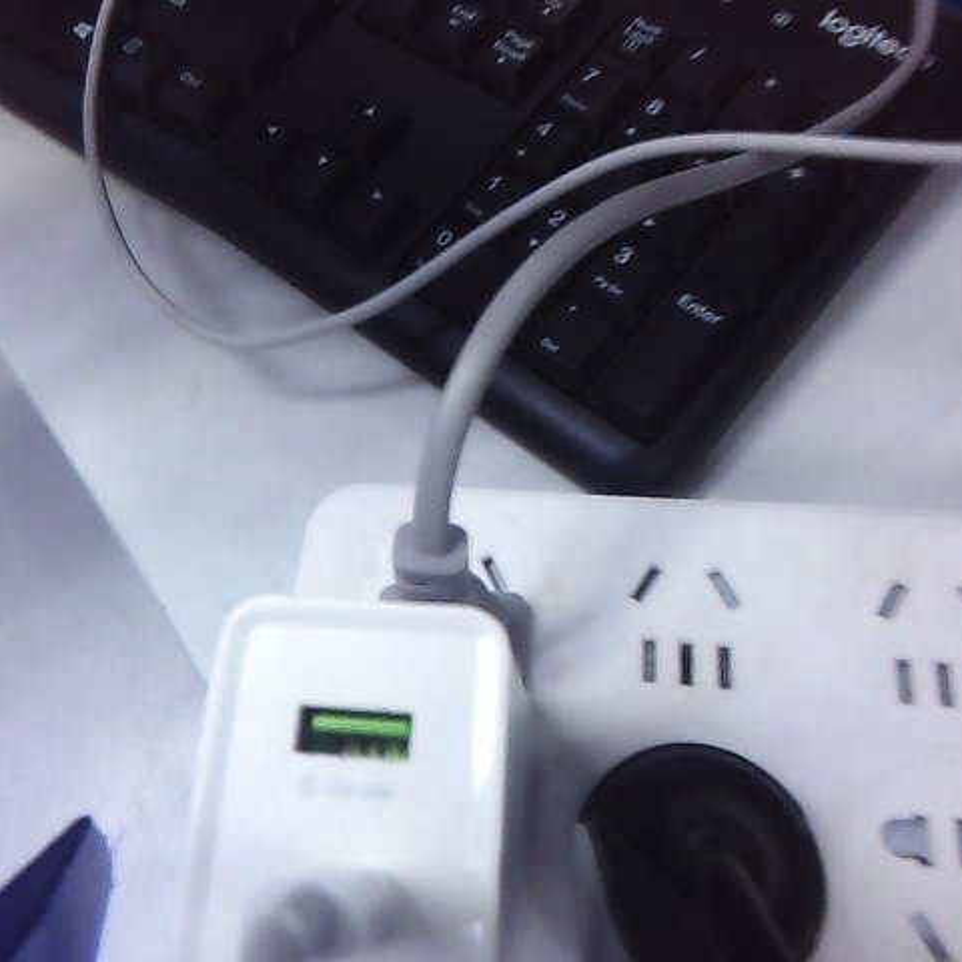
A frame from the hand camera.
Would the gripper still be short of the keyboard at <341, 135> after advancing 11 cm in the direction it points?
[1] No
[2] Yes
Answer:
[2]
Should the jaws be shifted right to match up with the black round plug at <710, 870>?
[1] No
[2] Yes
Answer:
[2]
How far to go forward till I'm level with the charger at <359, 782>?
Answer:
9 mm.
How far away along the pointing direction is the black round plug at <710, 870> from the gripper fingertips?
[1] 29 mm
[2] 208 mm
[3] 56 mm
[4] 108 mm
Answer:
[1]
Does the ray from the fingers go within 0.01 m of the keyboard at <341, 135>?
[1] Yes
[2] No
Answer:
[2]
